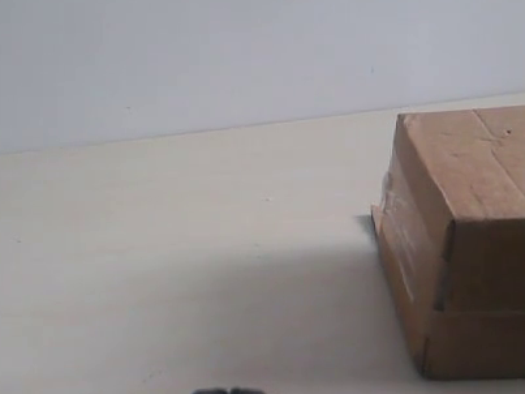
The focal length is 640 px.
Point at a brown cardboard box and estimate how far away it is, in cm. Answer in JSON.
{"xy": [510, 215], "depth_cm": 29.9}
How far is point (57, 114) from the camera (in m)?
0.66
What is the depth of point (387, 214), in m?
0.44
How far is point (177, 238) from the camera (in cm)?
51.4
